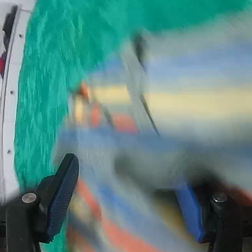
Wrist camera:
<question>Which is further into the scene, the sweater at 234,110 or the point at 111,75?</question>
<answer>the point at 111,75</answer>
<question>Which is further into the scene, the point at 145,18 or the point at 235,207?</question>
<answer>the point at 145,18</answer>
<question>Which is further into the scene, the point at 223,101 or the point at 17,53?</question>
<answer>the point at 17,53</answer>
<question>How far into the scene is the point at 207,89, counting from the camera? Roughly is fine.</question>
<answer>90 millimeters</answer>
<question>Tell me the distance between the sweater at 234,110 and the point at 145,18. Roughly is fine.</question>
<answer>93 millimeters</answer>
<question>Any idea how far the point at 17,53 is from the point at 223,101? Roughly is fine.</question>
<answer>2139 millimeters</answer>
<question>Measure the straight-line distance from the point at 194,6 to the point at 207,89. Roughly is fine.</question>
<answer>49 millimeters</answer>
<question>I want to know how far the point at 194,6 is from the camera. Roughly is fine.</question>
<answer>95 millimeters</answer>
